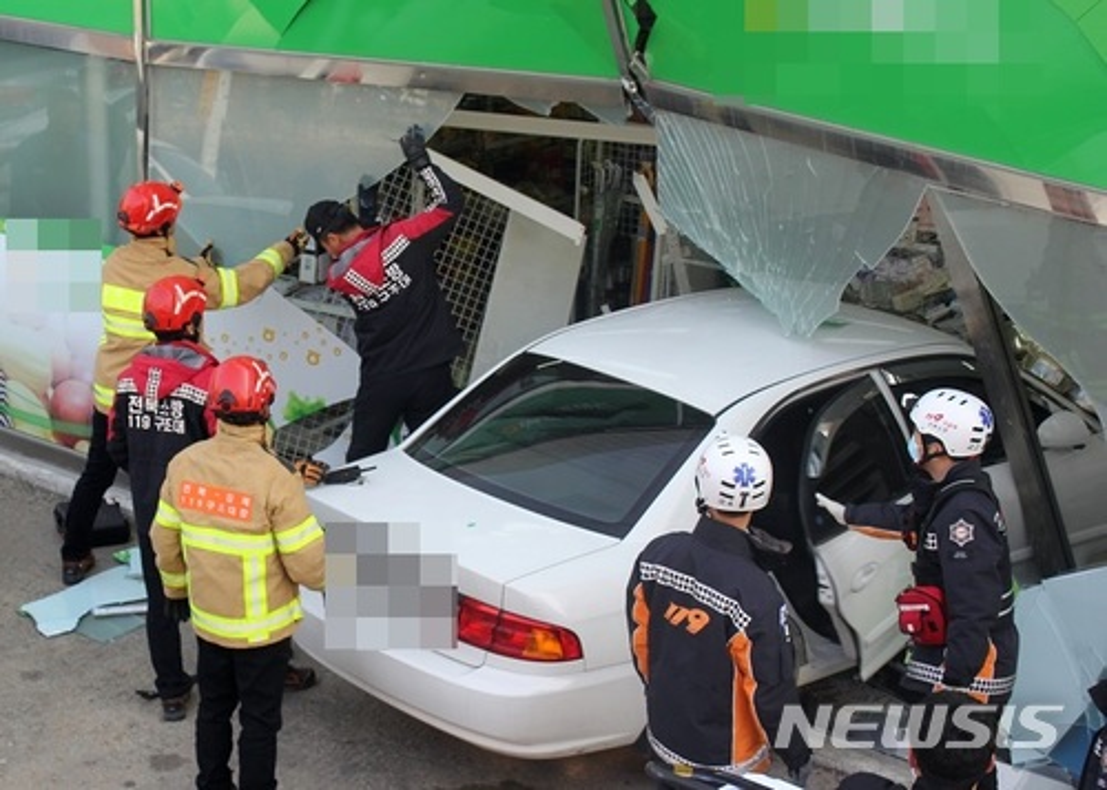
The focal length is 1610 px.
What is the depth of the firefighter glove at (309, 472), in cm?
569.5
